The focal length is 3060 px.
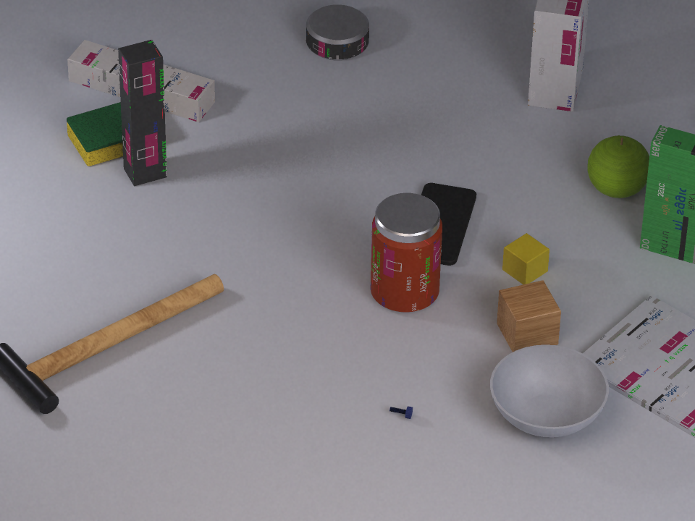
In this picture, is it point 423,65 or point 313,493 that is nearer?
point 313,493

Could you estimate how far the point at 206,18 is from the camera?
417.1 centimetres

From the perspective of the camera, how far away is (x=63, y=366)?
3.650 meters

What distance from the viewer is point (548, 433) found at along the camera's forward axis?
11.659 ft

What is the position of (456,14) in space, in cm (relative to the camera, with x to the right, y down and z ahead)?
(14.9, -33.7, 418.6)

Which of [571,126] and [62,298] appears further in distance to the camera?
[571,126]

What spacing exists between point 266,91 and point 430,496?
2.480ft

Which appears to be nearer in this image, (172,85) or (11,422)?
(11,422)

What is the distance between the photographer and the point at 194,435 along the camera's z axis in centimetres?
359.1

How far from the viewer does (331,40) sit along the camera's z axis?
4085mm

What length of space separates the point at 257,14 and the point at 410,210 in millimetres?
594

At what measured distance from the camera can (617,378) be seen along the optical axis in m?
3.657

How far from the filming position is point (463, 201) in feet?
12.760

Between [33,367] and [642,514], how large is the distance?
740 millimetres

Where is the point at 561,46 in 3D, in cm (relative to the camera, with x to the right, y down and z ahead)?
(27.7, -27.7, 396.7)

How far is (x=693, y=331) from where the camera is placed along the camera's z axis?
371.8 cm

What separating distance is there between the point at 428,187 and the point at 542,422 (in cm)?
43.3

